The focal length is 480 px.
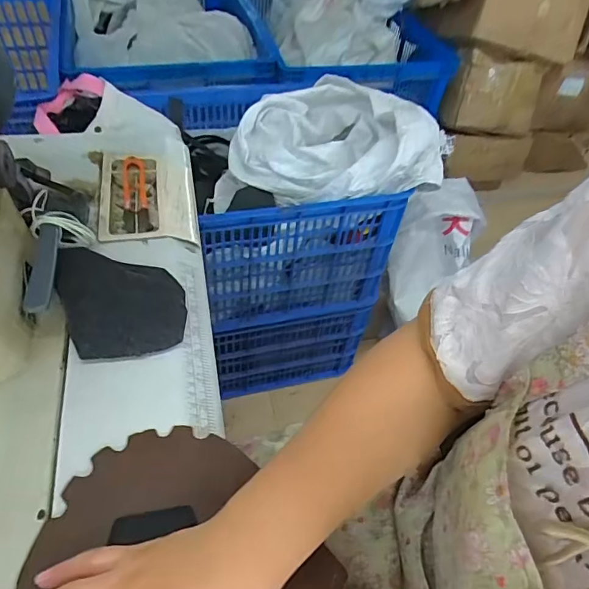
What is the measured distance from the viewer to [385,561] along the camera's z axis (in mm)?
448

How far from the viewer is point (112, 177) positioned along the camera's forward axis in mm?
559

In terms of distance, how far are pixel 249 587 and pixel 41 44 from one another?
1.599 m

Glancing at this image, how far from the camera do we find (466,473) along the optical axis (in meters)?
0.296

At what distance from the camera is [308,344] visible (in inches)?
42.14

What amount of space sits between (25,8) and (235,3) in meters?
0.604

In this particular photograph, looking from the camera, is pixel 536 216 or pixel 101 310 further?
pixel 101 310

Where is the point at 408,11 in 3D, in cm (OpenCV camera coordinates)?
(37.9, -93.7, 159.0)

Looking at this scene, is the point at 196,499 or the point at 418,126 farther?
the point at 418,126

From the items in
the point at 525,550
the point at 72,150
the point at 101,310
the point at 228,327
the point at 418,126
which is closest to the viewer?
the point at 525,550

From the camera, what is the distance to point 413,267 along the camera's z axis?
104.4cm

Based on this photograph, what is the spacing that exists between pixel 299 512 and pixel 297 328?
2.366 feet

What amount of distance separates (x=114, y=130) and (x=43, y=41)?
938 mm

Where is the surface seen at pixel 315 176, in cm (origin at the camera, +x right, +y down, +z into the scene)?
(3.5, -19.6, 79.6)

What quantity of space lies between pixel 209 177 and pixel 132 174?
39.1cm

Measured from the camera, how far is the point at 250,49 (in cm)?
137.0

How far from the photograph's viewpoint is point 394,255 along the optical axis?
39.83 inches

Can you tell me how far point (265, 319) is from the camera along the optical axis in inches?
38.26

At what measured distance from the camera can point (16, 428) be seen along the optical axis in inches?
14.51

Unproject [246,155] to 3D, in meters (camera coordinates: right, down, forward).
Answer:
(-0.082, -0.233, 0.807)

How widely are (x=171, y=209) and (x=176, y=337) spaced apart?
174 mm

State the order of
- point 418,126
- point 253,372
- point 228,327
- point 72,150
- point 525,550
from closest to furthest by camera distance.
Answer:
point 525,550
point 72,150
point 418,126
point 228,327
point 253,372

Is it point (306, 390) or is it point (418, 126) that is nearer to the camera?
point (418, 126)
